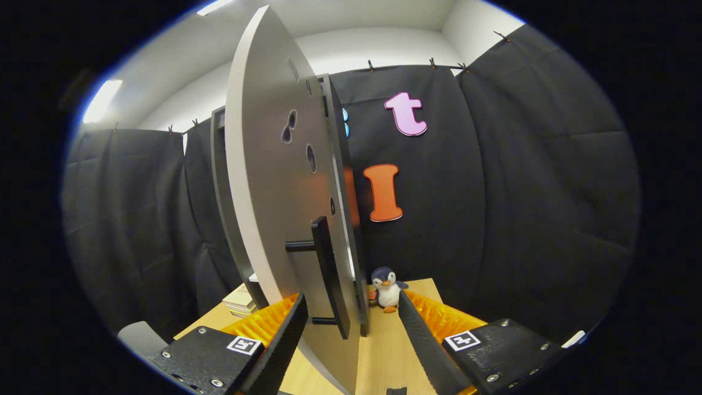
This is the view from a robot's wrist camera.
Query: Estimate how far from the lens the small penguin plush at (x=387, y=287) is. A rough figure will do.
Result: 67 cm
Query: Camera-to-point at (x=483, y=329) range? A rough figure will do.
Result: 6 cm
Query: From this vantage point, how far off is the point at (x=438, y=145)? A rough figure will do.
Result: 83 cm
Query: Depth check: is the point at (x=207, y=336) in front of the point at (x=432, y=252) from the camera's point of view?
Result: yes
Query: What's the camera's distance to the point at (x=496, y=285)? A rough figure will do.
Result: 75 cm
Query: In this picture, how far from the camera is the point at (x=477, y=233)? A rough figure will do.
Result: 82 cm
